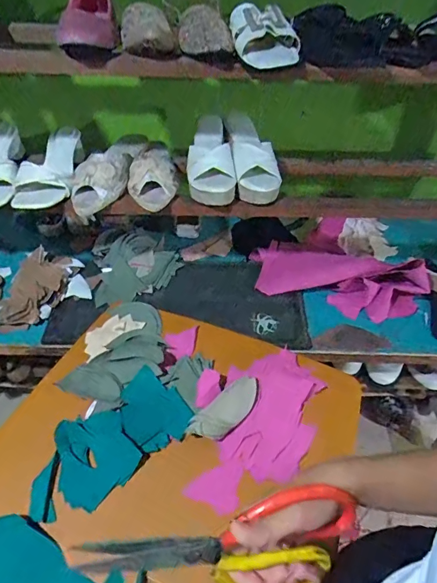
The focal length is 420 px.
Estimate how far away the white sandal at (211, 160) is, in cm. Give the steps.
Edges: (202, 116), (217, 206)
Physical size ≈ 17.1 cm
Apparent size = √((217 - 202)² + (206 - 116)²) = 91 px
Distance = focal length × physical size / apparent size = 420 × 17.1 / 91 = 78.9 cm
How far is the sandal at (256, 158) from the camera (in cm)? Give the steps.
Edges: (245, 114), (263, 205)
Physical size ≈ 17.2 cm
Apparent size = √((263 - 245)² + (205 - 114)²) = 93 px
Distance = focal length × physical size / apparent size = 420 × 17.2 / 93 = 77.7 cm
